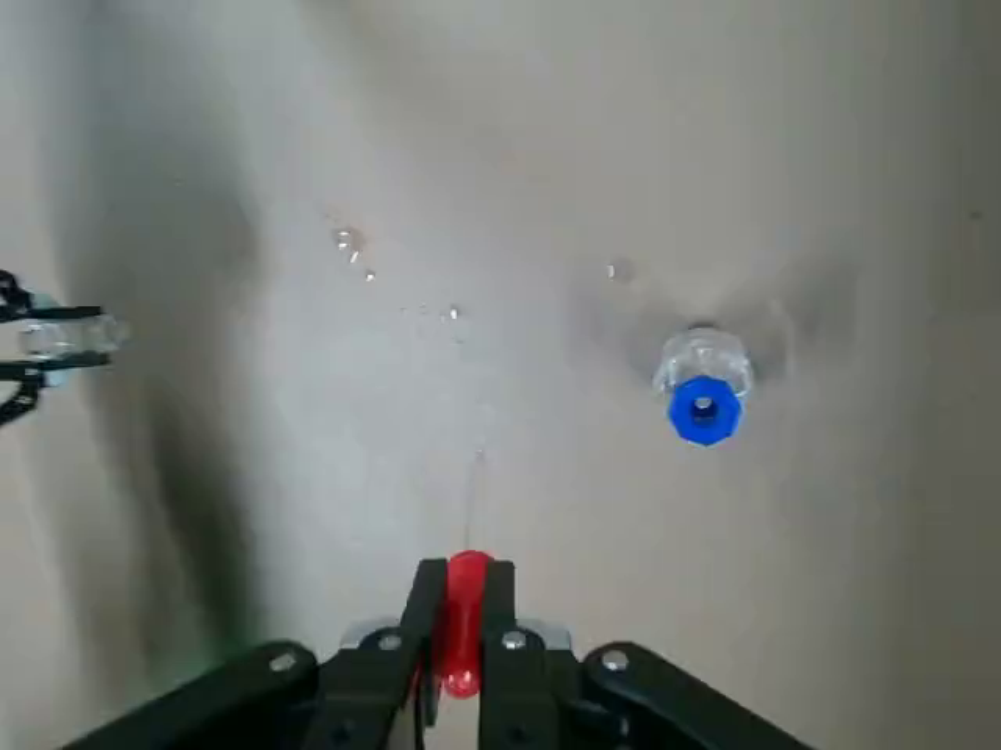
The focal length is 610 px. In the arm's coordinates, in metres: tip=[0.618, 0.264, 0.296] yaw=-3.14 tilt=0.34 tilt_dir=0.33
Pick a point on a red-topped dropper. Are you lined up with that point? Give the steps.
Red-topped dropper: at (460, 621)
Spot straight below the gripper: (625, 367)
Gap right in the picture ≈ 0.005 m (measured parallel to the ground, though from here the point appears left of the landing spot)
Gap up in the picture ≈ 0.004 m
Picture right, in the arm's axes = (cos(yaw), sin(yaw)) = (cos(-3.14), sin(-3.14)) = (-1.000, -0.002)
Picture up, in the arm's axes = (-sin(yaw), cos(yaw)) = (0.002, -1.000)
Move = gap right × picture right + gap up × picture up = 0.005 × (-1.000, -0.002) + 0.004 × (0.002, -1.000) = (-0.005, -0.004) m
Target = tip + move = (0.618, 0.264) + (-0.005, -0.004) = (0.613, 0.260) m
Distance to move = √((-0.005)² + (-0.004)²) = 0.006 m
Lined up (within 0.02 m)? 0.006 < 0.02, so yes
